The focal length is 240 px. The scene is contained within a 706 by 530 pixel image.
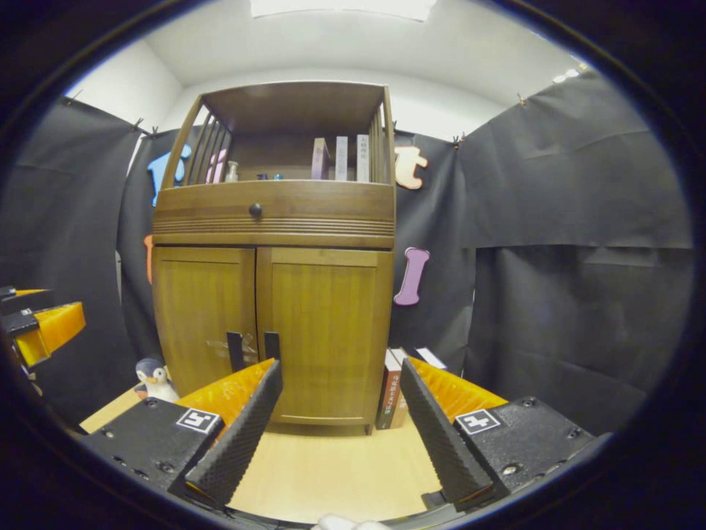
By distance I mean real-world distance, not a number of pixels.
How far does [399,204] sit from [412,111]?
2.557 feet

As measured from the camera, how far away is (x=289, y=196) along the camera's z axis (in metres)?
0.442

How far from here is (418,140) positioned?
1.106 metres

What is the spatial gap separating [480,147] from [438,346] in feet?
3.950

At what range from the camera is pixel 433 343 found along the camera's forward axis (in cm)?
110.0

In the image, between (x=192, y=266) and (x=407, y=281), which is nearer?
(x=192, y=266)

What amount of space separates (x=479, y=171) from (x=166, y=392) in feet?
5.417

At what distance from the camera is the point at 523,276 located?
71.0 cm

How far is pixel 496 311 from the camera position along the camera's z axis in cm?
87.5

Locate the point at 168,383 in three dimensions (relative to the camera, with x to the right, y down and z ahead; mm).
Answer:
(-543, 397, 441)

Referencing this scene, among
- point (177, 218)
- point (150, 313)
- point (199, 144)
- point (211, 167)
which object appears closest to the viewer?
point (177, 218)

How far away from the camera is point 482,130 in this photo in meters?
0.894

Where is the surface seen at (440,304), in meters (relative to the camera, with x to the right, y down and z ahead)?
(0.447, 0.223, 1.108)

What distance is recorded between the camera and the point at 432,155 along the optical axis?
1117 millimetres

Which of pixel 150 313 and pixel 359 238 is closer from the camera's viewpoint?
pixel 359 238

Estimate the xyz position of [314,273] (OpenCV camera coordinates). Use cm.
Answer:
(-7.6, 1.9, 45.6)

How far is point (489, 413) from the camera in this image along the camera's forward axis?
2.64 inches

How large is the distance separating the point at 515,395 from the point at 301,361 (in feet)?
2.677

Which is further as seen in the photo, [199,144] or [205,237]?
[199,144]

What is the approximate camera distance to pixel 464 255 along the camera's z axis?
44.61 inches

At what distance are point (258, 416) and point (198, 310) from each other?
0.449 metres

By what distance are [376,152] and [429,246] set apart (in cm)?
62.3

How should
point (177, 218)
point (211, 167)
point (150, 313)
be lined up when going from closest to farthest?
point (177, 218), point (211, 167), point (150, 313)
